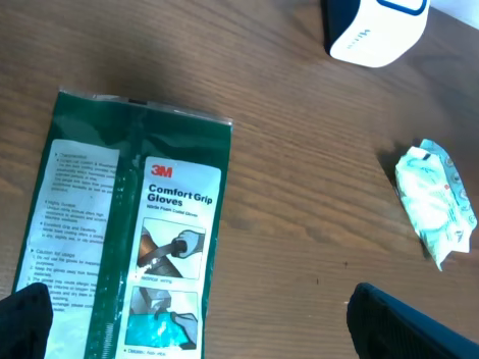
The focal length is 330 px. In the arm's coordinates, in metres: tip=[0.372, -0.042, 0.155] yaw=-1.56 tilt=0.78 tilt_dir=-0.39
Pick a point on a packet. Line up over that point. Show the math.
Packet: pixel (120, 243)
Where the gripper would land: (118, 281)
Error right in the picture ≈ 0.000 m
Error up in the picture ≈ 0.026 m
Picture right, in the arm's axes = (cos(yaw), sin(yaw)) = (cos(-1.56), sin(-1.56)) = (0.011, -1.000)
Picture up, in the arm's axes = (-sin(yaw), cos(yaw)) = (1.000, 0.011)
Move = error right × picture right + error up × picture up = 0.000 × (0.011, -1.000) + 0.026 × (1.000, 0.011) = (0.026, 0.000) m
Goal = tip + move = (0.372, -0.042) + (0.026, 0.000) = (0.398, -0.042) m
Length of the move = √(0.026² + 0.000²) = 0.026 m
Lined up before moving (within 0.02 m)? 0.026 ≥ 0.02, so no
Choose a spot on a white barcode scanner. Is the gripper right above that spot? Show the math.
White barcode scanner: pixel (376, 27)
Where the gripper would land: (118, 281)
Error right in the picture ≈ 0.233 m
Error up in the picture ≈ 0.247 m
Picture right, in the arm's axes = (cos(yaw), sin(yaw)) = (cos(-1.56), sin(-1.56)) = (0.011, -1.000)
Picture up, in the arm's axes = (-sin(yaw), cos(yaw)) = (1.000, 0.011)
Move = error right × picture right + error up × picture up = 0.233 × (0.011, -1.000) + 0.247 × (1.000, 0.011) = (0.250, -0.230) m
Goal = tip + move = (0.372, -0.042) + (0.250, -0.230) = (0.622, -0.272) m
Length of the move = √(0.250² + (-0.230)²) = 0.340 m
Lined up (within 0.02 m)? 0.340 ≥ 0.02, so no
